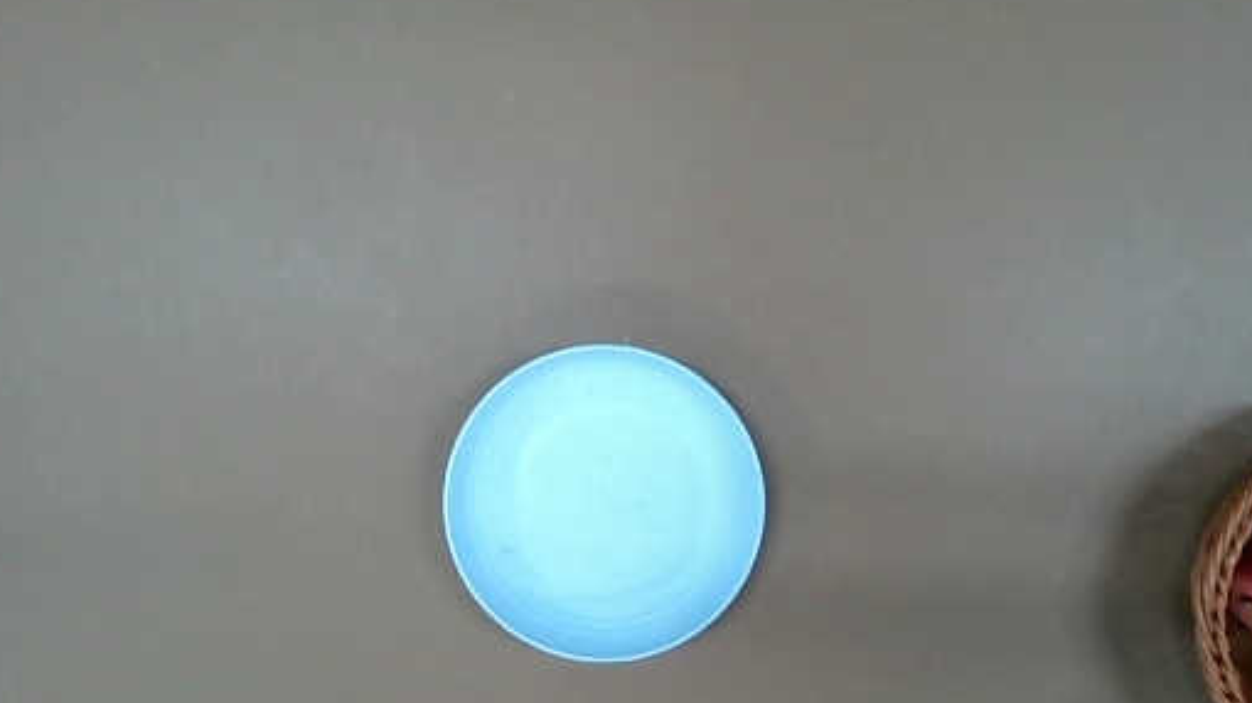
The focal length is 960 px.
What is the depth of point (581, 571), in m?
0.608
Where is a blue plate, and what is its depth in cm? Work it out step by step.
Location: (603, 500)
Edges: (443, 503), (766, 503)
Apparent size = 766 − 443 = 323 px
Real size ≈ 19.9 cm
Depth = focal length × real size / apparent size = 960 × 19.9 / 323 = 59.1 cm
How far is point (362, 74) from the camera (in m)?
0.588
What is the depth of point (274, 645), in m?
0.616
